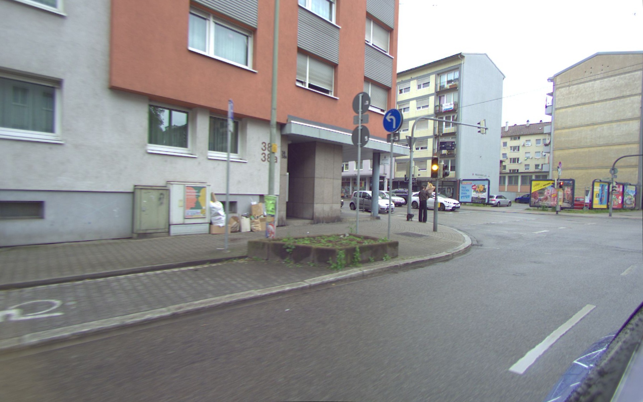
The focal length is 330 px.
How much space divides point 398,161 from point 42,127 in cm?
4544

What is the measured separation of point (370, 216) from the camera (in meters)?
15.9

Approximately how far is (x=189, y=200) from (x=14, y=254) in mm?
3801

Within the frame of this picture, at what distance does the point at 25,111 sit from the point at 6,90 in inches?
19.5

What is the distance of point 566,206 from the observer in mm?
32672

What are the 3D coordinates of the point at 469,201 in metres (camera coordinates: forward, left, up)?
(40.38, -18.50, -0.50)

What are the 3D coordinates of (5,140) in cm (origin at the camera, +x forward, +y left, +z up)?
(687, 645, 114)

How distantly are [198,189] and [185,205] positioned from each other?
0.56m

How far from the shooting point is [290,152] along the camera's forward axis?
1424 centimetres

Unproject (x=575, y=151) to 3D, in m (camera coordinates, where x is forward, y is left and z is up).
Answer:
(45.66, -35.42, 6.07)

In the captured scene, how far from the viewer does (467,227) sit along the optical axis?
1500 centimetres

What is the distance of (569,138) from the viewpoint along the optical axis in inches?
1825

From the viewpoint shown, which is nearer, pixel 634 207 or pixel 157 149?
pixel 157 149

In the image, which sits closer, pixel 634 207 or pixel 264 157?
pixel 264 157

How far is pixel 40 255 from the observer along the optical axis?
626cm

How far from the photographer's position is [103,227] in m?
8.16

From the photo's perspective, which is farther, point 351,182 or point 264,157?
point 351,182

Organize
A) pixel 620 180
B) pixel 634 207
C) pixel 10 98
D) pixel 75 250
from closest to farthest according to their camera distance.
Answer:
pixel 75 250, pixel 10 98, pixel 620 180, pixel 634 207

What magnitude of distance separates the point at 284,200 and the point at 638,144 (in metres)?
49.1

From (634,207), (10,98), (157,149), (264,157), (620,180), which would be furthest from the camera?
(634,207)

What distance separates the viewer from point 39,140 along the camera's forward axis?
23.7 ft

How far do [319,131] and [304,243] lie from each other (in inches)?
257

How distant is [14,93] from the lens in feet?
24.1
